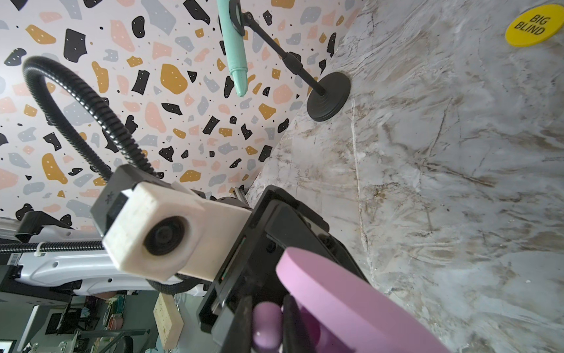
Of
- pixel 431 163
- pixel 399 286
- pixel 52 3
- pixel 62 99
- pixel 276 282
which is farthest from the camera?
pixel 62 99

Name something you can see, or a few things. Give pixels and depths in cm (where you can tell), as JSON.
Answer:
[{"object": "yellow disc", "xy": [535, 24]}, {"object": "black stand", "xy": [328, 96], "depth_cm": 52.8}, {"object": "pink earbud", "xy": [267, 331], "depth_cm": 7.8}, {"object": "lid", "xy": [349, 304], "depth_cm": 6.2}]

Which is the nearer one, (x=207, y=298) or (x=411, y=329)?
(x=411, y=329)

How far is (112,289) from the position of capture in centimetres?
30.5

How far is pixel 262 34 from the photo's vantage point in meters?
0.41

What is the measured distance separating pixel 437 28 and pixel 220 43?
0.44 metres

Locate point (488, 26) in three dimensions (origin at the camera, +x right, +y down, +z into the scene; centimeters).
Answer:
(30.4, -20.8, 35.1)

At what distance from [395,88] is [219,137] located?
0.45m

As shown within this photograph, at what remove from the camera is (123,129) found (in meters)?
0.12

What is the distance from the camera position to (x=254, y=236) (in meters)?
0.14

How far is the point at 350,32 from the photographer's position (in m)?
0.57

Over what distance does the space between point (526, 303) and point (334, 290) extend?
0.30 m

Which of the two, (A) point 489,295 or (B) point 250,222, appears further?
(A) point 489,295

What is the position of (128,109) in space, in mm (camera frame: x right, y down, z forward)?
(-373, -151, 510)

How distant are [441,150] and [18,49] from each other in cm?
76.3

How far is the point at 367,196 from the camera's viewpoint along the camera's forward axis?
0.39m

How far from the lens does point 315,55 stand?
648mm

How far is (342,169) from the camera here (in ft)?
1.48
